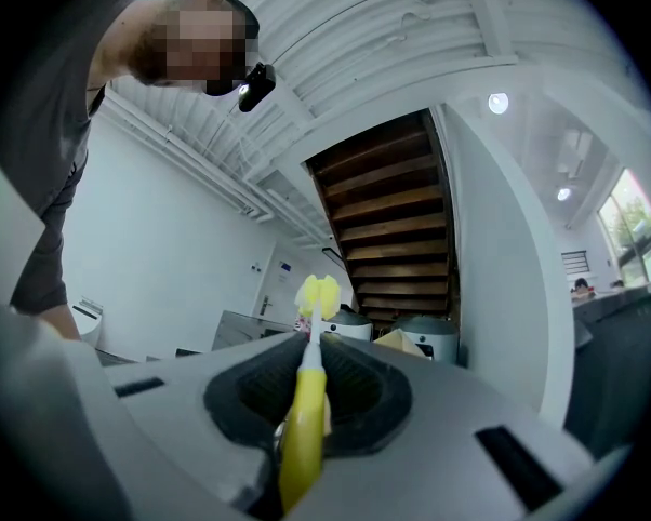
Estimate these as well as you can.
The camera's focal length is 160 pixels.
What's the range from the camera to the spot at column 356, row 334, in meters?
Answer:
1.226 m
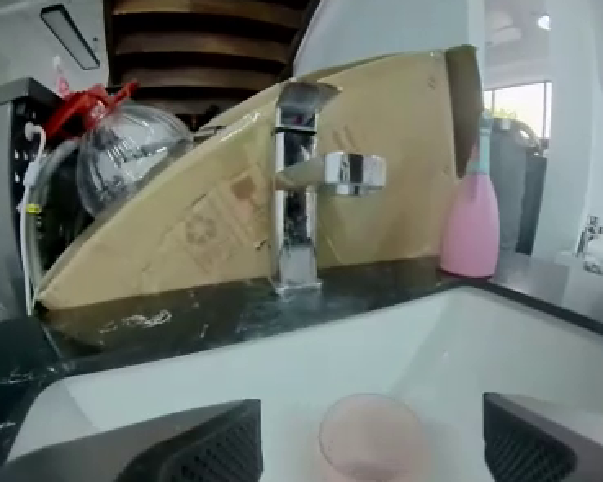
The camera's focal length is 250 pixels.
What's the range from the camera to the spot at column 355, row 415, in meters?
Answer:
0.160 m
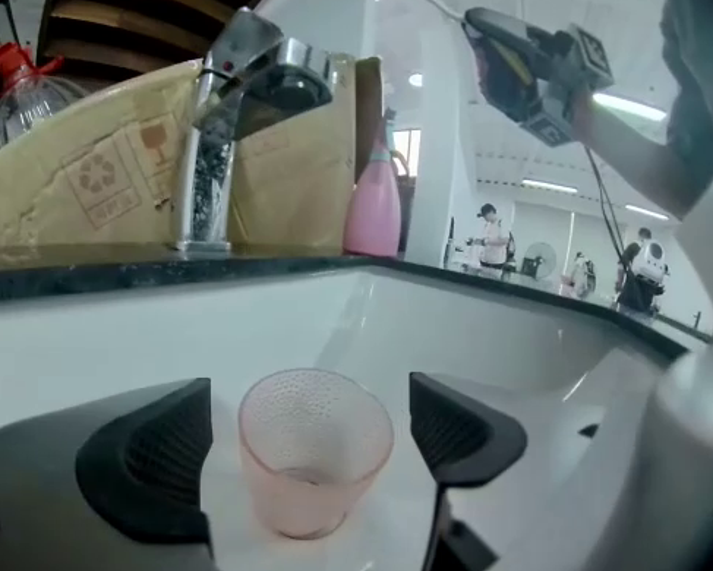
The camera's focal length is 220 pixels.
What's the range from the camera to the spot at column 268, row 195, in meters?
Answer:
0.243 m
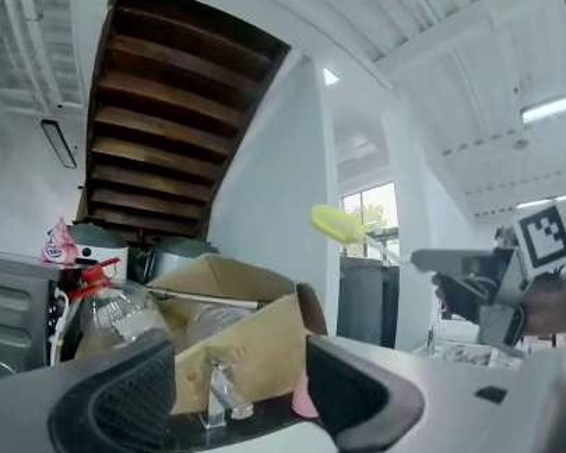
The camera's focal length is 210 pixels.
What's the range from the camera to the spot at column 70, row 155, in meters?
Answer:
1.855 m
